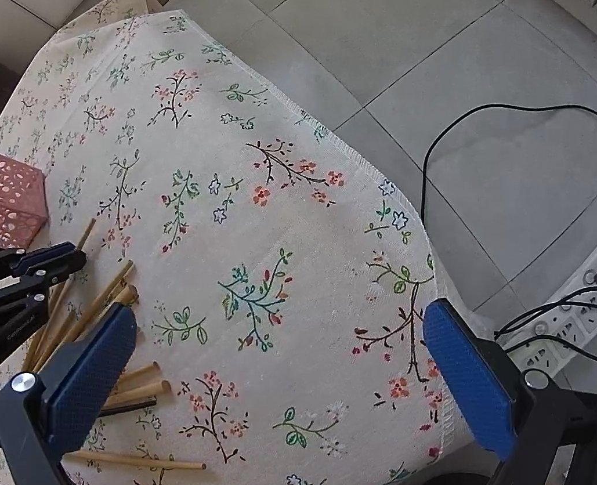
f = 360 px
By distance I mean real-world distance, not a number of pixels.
- Distance of pixel column 455, row 90 relative to pixel column 105, row 308?
- Around 47.0cm, point to point.
- How much more distant than pixel column 66, row 256 is pixel column 455, row 90?
- 18.7cm.
- quick check: pixel column 536, row 347 or pixel column 339, row 100 closer to cam?
- I'd say pixel column 536, row 347.
- In terms of depth, which comes first from the camera: pixel column 105, row 308 or pixel column 242, row 25?
- I'd say pixel column 105, row 308.
- camera to pixel column 60, row 40 distance pls
- Depth: 35.8cm.
- How far off is pixel column 536, row 347 from pixel column 242, row 25?
- Roughly 70.3cm in a straight line.
